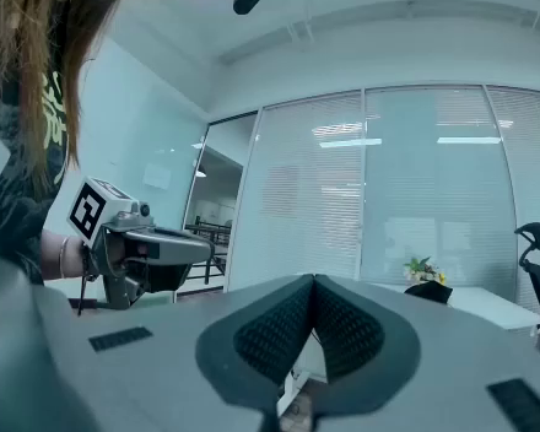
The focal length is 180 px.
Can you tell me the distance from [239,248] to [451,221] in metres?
1.67

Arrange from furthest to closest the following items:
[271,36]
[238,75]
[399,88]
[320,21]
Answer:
[238,75] → [271,36] → [320,21] → [399,88]

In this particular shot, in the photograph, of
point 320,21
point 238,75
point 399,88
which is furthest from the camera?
point 238,75

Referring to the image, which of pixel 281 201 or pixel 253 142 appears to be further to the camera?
pixel 253 142

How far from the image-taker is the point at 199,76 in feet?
7.46

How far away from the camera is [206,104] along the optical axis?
8.165 feet

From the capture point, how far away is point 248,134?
6.676ft

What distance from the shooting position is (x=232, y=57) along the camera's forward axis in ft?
7.72

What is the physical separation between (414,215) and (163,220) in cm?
240.7

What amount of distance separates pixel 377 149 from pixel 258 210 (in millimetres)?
1124

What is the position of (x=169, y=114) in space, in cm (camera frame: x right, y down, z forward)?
(-125.3, -113.7, 196.1)

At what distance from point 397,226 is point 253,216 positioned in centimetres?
117.2

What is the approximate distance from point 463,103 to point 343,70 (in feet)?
3.91

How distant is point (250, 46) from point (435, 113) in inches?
104.92

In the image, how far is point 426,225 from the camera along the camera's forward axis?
0.92 m

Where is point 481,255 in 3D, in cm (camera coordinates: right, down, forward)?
(126.8, 32.6, 68.1)

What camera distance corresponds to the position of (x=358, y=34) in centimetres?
133.2

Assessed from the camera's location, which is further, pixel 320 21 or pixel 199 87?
pixel 199 87

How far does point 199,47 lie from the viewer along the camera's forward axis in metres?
2.08

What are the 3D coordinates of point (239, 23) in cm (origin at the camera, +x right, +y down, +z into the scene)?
(-56.9, -244.1, 169.0)

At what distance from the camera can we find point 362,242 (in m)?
1.14

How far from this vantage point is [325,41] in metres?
1.57
